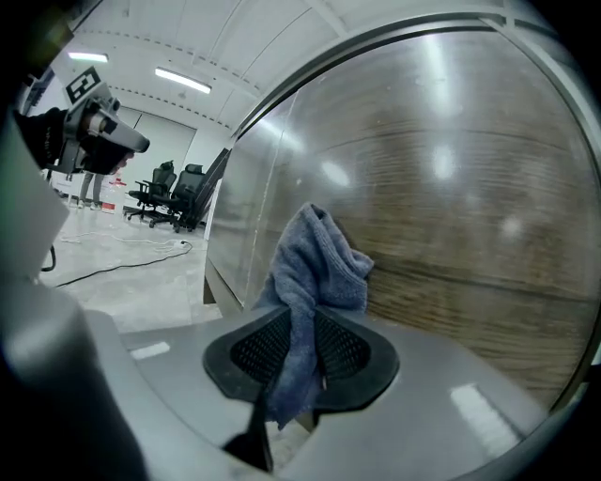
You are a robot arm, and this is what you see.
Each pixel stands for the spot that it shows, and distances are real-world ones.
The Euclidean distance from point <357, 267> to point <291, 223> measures 6.5 cm.
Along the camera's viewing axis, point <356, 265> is 10.0 cm out.
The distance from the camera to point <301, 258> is 11.1 cm.
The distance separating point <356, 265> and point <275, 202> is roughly 13.4 cm.
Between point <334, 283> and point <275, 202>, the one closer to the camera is point <334, 283>.
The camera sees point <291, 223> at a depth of 12.1 cm.
